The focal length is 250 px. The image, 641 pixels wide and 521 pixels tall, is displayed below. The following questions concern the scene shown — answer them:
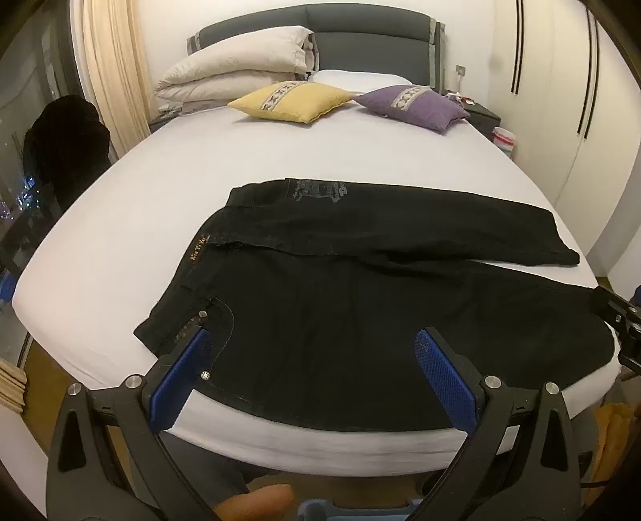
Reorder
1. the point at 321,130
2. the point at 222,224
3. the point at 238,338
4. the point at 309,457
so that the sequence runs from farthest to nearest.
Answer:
the point at 321,130 → the point at 222,224 → the point at 238,338 → the point at 309,457

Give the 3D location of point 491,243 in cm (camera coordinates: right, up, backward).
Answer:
(30.9, 3.5, -35.5)

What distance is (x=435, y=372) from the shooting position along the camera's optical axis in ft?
0.295

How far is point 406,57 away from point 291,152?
149.3 centimetres

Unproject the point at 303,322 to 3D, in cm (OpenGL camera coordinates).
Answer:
(-1.3, -7.2, -30.0)

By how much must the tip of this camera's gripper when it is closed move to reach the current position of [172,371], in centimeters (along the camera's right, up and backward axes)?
(-5.1, -0.4, 5.7)

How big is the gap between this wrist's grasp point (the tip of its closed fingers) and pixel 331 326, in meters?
0.170

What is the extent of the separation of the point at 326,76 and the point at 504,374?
5.414ft

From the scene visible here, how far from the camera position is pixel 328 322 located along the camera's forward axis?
297 millimetres

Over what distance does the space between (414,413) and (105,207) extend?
0.976 metres

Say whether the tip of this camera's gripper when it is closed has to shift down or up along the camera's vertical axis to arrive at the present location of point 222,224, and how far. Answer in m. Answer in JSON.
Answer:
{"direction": "up", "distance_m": 0.105}

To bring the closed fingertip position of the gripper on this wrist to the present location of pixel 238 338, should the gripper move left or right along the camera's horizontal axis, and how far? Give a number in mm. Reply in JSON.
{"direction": "left", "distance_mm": 95}

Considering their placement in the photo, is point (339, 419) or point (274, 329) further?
point (274, 329)

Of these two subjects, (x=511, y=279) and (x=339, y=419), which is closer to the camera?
(x=339, y=419)

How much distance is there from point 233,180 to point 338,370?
0.521 m

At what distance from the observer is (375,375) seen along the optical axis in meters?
0.248

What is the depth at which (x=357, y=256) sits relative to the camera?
359 mm

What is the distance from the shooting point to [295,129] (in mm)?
788

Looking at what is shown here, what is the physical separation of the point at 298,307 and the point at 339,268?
0.081m

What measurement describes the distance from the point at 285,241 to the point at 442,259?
248 millimetres

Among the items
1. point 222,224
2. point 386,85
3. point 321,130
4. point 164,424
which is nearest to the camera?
point 164,424

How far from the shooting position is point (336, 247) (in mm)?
376

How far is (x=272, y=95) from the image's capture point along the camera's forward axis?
839mm

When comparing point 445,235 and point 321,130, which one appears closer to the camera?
point 445,235

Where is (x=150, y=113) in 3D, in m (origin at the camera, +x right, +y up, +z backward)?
(-1.466, 1.332, -1.556)

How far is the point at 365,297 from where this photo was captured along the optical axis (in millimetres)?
317

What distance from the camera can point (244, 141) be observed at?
30.02 inches
